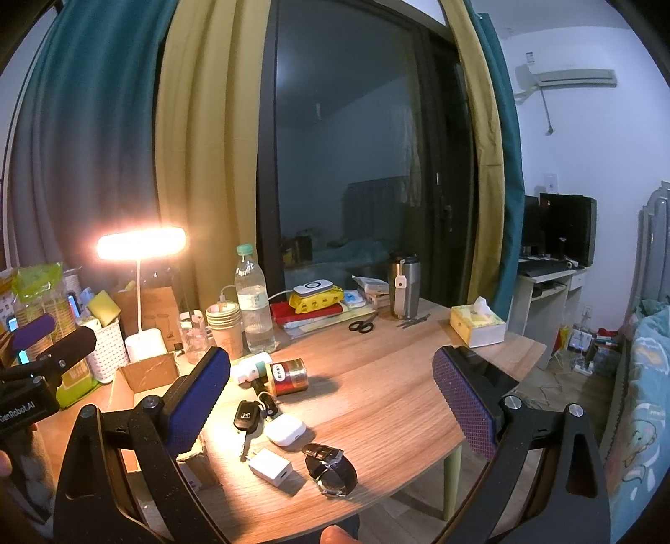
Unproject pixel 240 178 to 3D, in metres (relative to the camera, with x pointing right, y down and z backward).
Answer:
(-0.223, -0.232, -0.576)

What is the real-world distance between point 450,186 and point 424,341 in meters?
0.887

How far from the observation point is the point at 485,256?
104.2 centimetres

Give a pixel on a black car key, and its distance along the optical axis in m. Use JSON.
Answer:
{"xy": [246, 416], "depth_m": 0.319}

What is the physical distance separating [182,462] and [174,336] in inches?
15.33

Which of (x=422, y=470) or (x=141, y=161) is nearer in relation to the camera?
(x=422, y=470)

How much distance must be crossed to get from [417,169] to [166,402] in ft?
4.301

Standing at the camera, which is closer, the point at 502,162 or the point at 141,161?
the point at 141,161

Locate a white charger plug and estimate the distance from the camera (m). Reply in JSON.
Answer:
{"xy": [271, 467], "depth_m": 0.228}

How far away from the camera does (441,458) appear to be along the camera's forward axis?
0.240 meters

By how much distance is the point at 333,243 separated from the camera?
924 millimetres

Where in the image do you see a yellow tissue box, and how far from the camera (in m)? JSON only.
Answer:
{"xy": [478, 324], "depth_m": 0.456}

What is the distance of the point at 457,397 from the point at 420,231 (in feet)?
4.052

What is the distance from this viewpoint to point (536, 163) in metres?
1.346

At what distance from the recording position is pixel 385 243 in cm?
108.9

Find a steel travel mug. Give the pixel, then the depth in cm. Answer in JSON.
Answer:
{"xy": [404, 289], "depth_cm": 60.1}

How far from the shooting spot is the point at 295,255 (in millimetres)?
839

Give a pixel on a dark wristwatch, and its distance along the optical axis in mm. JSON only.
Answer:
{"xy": [331, 465], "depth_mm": 198}

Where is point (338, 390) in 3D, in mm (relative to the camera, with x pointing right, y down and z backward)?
(12, 196, -401)

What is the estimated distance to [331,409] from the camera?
0.356m

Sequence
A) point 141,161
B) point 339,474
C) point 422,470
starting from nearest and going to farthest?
point 339,474 < point 422,470 < point 141,161

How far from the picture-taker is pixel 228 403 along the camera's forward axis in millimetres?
364

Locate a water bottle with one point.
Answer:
(253, 310)
